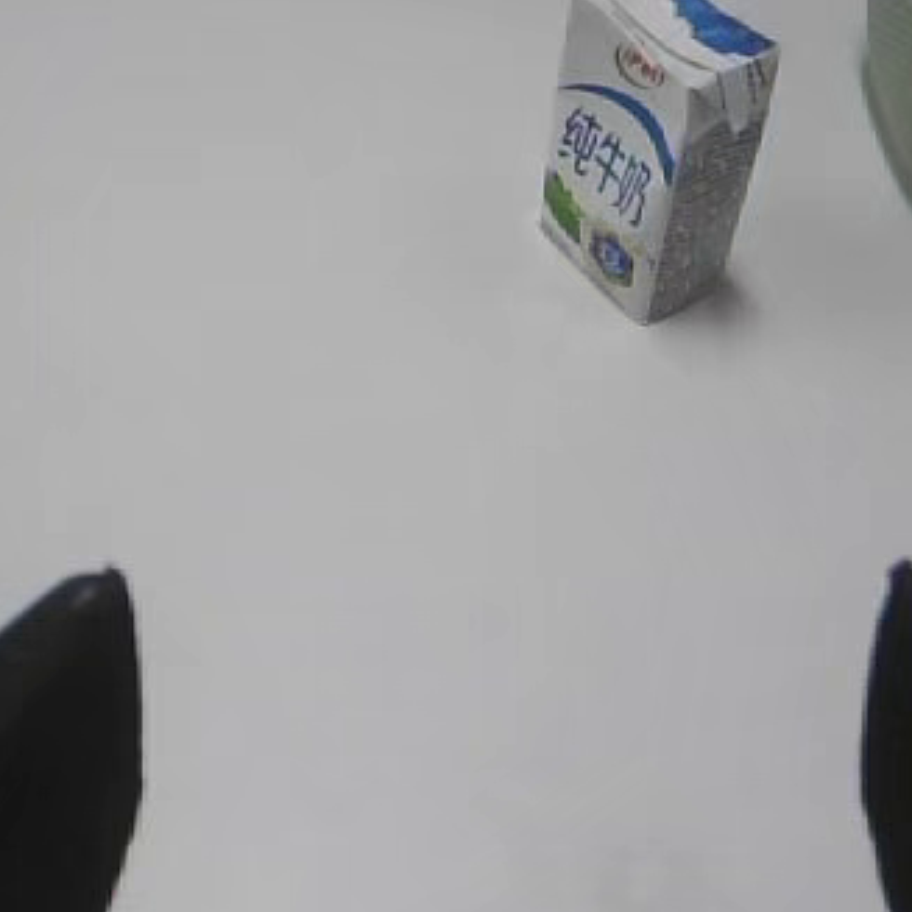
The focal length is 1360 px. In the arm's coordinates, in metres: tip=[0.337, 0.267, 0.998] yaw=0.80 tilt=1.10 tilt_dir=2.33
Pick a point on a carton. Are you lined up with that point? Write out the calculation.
Carton: pixel (662, 149)
Spot straight below the gripper: below the image
Offset right in the image ≈ 0.070 m
Offset up in the image ≈ 0.277 m
Image right, in the arm's axes = (cos(yaw), sin(yaw)) = (cos(0.80), sin(0.80)) = (0.697, 0.717)
Image up, in the arm's axes = (-sin(yaw), cos(yaw)) = (-0.717, 0.697)
Move = offset right * image right + offset up * image up = 0.070 * (0.697, 0.717) + 0.277 * (-0.717, 0.697) = (-0.150, 0.243) m
Target = tip + move = (0.337, 0.267) + (-0.150, 0.243) = (0.187, 0.510) m
Distance to move = sqrt((-0.150)^2 + 0.243^2) = 0.286 m
Lined up (within 0.02 m)? 0.286 >= 0.02, so no
